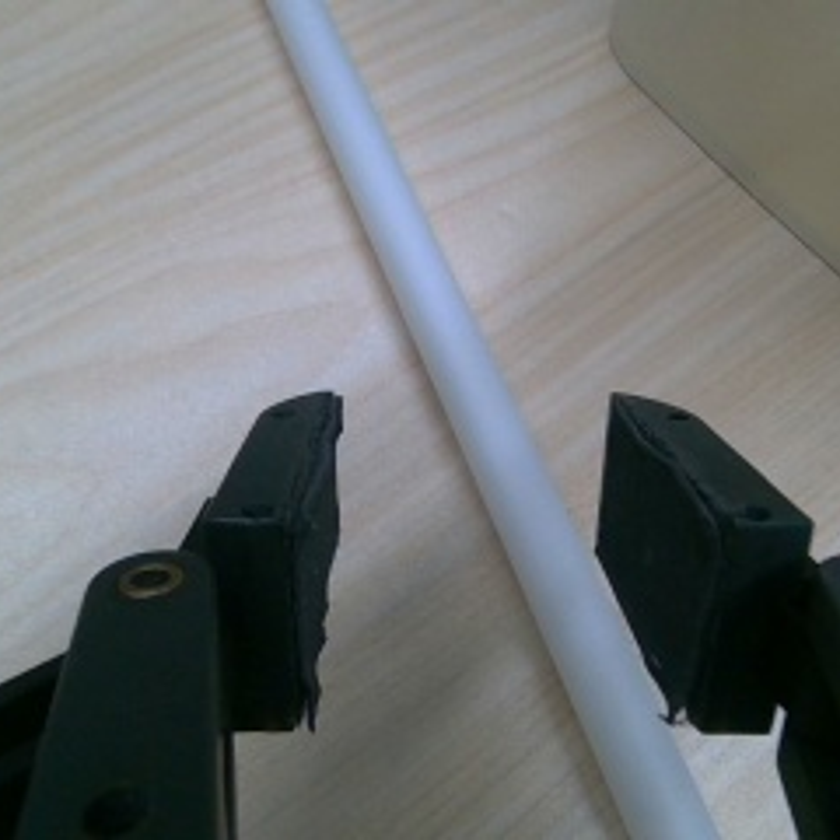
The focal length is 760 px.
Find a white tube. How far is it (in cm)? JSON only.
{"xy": [582, 624], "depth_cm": 12.3}
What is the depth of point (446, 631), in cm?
12.5
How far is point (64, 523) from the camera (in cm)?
12.8
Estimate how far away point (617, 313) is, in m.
0.155
